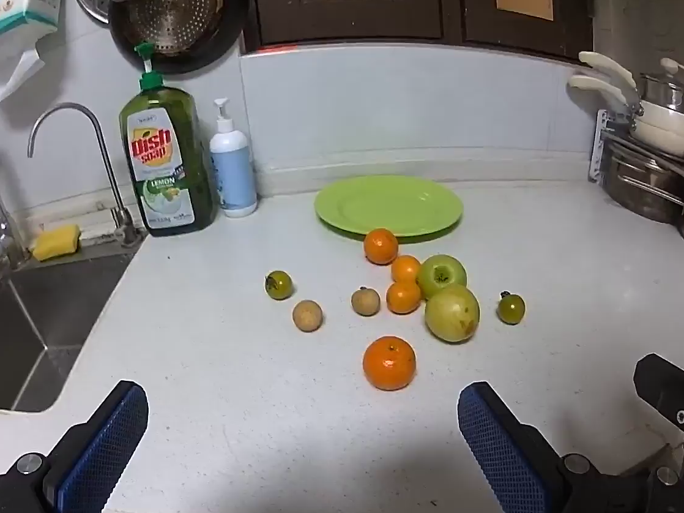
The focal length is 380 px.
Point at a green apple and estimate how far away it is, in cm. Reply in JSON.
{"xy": [441, 272], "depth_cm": 34.3}
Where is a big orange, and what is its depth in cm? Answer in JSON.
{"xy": [390, 357], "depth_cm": 27.2}
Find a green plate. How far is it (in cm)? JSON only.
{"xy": [404, 205], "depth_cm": 55.9}
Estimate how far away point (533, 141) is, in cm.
61.3
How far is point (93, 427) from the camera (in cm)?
7.9
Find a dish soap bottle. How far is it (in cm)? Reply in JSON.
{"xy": [159, 125], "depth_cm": 46.2}
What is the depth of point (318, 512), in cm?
20.6
